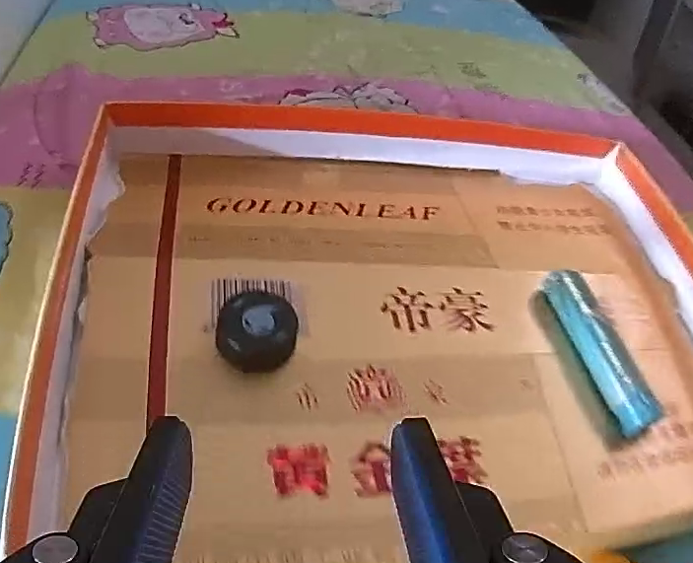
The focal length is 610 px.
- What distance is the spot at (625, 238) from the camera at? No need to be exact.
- 33 centimeters
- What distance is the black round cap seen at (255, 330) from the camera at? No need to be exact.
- 21 centimeters
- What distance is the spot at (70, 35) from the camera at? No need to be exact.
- 41 centimeters
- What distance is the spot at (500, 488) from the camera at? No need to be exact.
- 20 centimeters
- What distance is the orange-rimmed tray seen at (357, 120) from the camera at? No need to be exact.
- 31 centimeters
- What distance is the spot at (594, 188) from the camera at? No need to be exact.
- 35 centimeters
